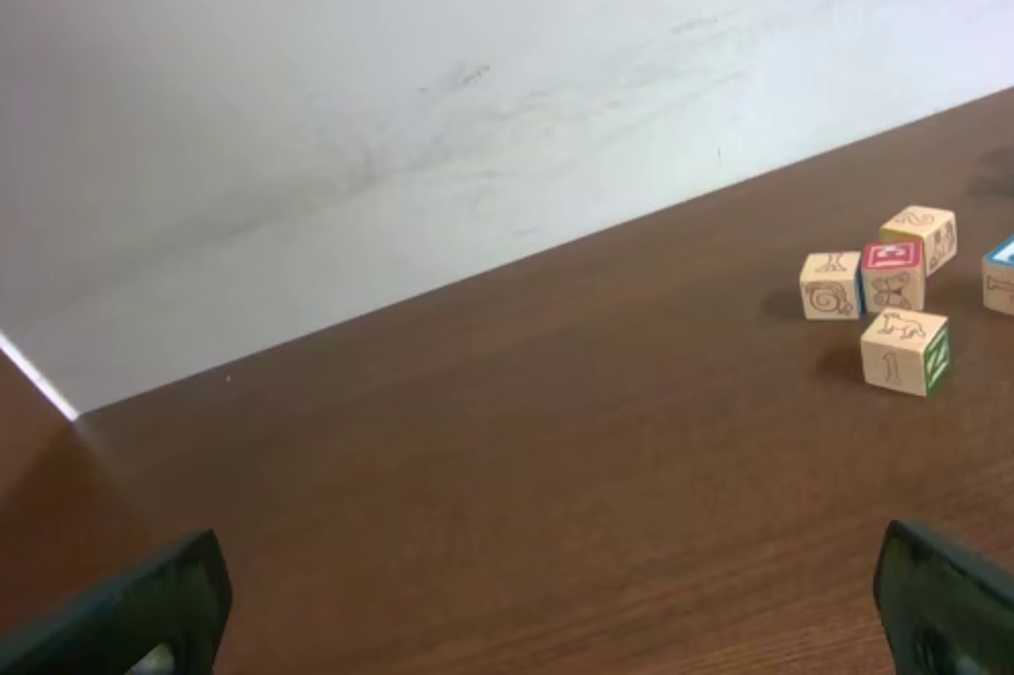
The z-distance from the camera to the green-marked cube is 12.3 inches.
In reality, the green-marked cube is 1.7 inches wide.
